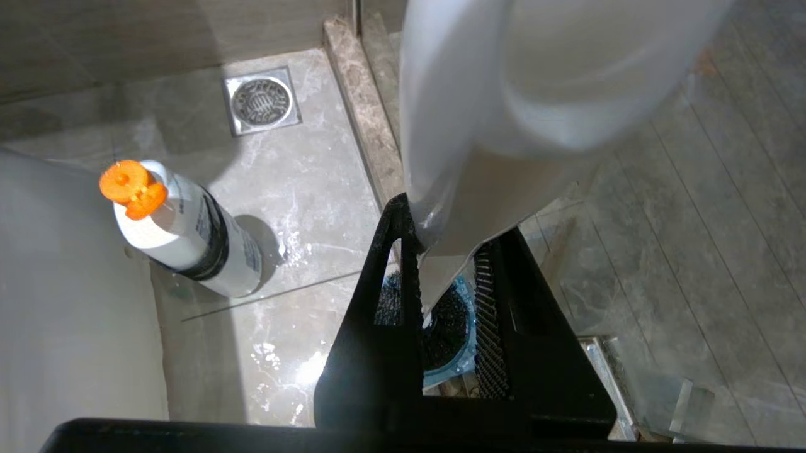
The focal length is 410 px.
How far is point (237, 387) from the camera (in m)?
0.481
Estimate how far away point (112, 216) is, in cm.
46.7
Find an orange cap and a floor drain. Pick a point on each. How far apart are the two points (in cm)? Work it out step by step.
Orange cap: at (130, 187), depth ≈ 27.4 cm
Floor drain: at (261, 102), depth ≈ 60.0 cm
Gap across the image ≈ 16.1 cm
Depth gap = 60.0 − 27.4 = 32.6 cm
Distance = √(gap across the image² + depth gap²) = √(16.1² + 32.6²) = 36.4 cm
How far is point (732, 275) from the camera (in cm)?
58.3
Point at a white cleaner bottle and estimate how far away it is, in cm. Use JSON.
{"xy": [174, 224], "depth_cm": 30.3}
